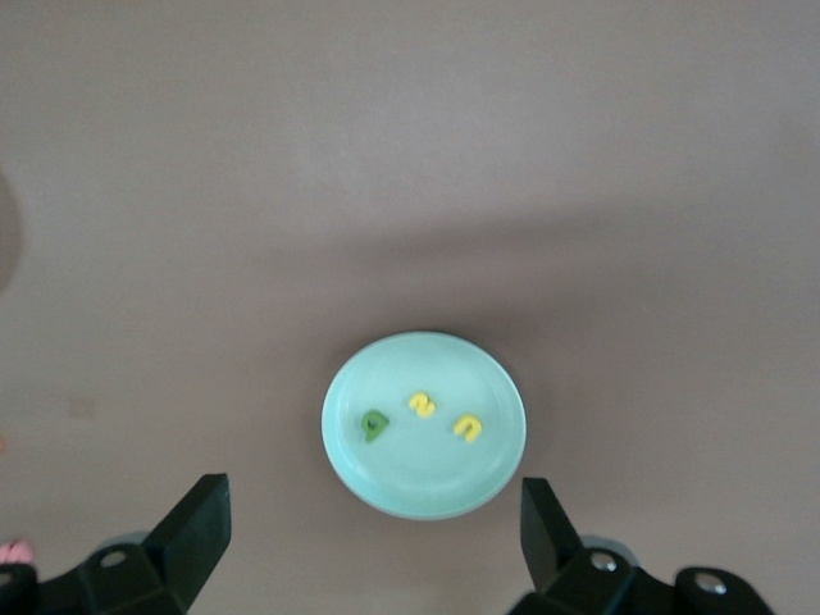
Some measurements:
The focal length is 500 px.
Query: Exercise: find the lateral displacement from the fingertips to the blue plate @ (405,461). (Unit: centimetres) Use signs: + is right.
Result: 0.6
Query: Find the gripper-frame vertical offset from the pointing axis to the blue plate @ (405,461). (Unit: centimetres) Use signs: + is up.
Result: -13.7
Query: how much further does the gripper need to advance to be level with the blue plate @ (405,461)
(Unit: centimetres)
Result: 33.4
